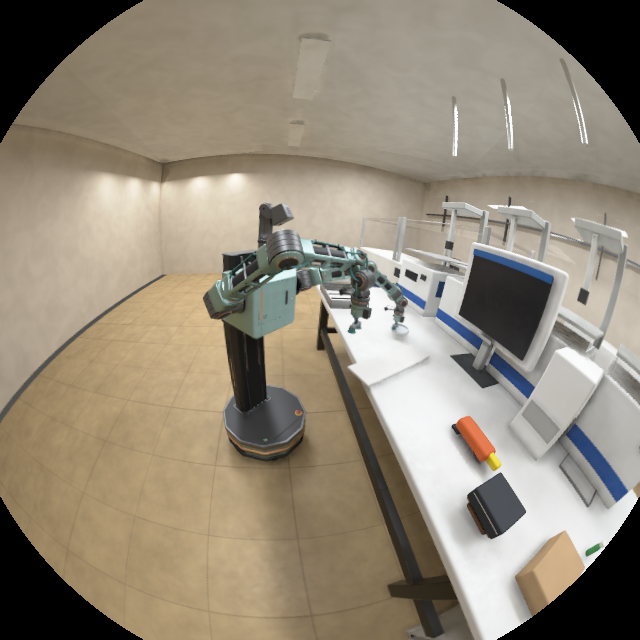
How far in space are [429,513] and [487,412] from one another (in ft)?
2.005

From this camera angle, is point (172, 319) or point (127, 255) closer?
point (172, 319)

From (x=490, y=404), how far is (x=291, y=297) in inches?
44.75

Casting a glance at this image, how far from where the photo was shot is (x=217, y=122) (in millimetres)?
2338

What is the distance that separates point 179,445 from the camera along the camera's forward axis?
3.862ft

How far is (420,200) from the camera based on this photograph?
5447 mm

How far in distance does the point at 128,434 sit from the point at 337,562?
1.691 m

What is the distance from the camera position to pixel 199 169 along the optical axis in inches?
164.36

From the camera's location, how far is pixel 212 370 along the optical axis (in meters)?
2.005

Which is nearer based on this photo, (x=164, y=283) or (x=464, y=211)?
(x=464, y=211)

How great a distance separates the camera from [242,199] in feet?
15.716

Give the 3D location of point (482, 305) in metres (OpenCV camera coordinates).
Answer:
(0.934, -0.083, 1.025)

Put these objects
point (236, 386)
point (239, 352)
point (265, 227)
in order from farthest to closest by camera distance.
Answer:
point (236, 386) > point (239, 352) > point (265, 227)

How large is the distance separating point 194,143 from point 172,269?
3.489 m

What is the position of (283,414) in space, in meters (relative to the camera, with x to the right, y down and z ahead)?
(-0.240, 0.622, 1.346)

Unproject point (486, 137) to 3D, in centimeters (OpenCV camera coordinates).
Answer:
(235.6, -258.2, 168.3)

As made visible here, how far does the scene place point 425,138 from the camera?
247.2 centimetres

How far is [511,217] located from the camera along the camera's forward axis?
1.075m

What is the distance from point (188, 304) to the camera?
11.210ft

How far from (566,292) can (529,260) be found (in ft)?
9.760

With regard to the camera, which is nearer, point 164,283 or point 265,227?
point 265,227

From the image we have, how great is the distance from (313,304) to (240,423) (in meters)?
2.875

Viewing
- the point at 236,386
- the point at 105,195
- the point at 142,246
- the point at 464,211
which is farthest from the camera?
the point at 142,246
